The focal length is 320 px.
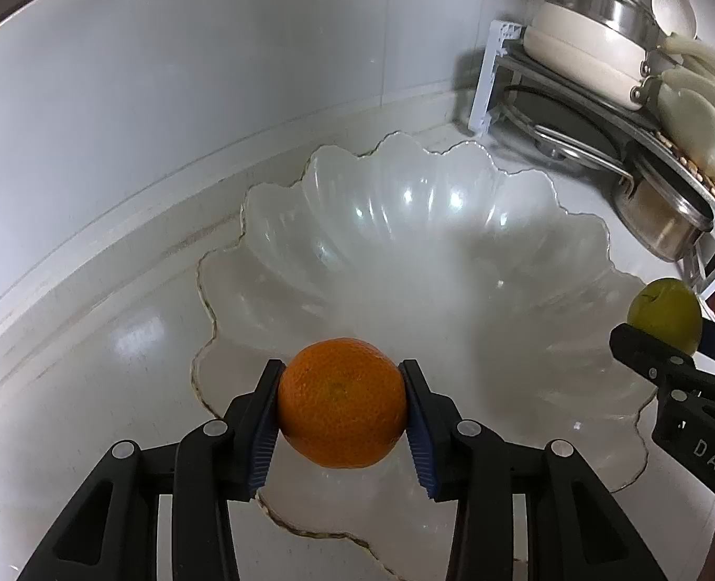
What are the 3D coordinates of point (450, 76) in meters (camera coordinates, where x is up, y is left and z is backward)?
(0.289, -0.131, -0.355)

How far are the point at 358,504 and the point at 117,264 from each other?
0.250 metres

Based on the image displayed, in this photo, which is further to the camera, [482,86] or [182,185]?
[482,86]

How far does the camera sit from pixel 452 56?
0.328 m

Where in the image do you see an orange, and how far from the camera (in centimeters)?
(343, 404), 8.7 centimeters

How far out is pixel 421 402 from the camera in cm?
8.7

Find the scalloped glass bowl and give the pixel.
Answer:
[429, 255]

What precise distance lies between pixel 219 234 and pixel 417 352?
19.2 centimetres

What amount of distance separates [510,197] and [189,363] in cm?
27.3

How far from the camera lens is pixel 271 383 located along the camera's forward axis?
9.6 cm

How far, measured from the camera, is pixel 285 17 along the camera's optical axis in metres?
0.180

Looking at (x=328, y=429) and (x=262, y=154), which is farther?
(x=262, y=154)

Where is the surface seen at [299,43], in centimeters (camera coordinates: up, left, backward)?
(20.4, 4.5, -20.6)

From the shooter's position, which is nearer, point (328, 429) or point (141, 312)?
point (328, 429)

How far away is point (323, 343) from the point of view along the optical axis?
10.4 centimetres

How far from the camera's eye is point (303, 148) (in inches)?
10.88

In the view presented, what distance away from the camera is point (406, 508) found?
0.130m

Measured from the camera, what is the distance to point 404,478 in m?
0.152

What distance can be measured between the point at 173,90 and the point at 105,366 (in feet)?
0.696
